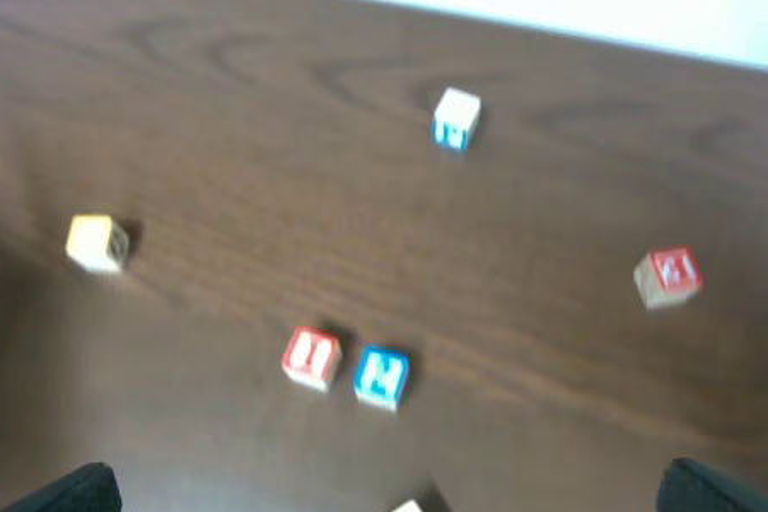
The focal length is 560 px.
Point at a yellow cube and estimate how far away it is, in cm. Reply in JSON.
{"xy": [96, 238], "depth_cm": 41.3}
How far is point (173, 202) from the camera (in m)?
0.46
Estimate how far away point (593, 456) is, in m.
0.37
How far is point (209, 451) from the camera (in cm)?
38.1
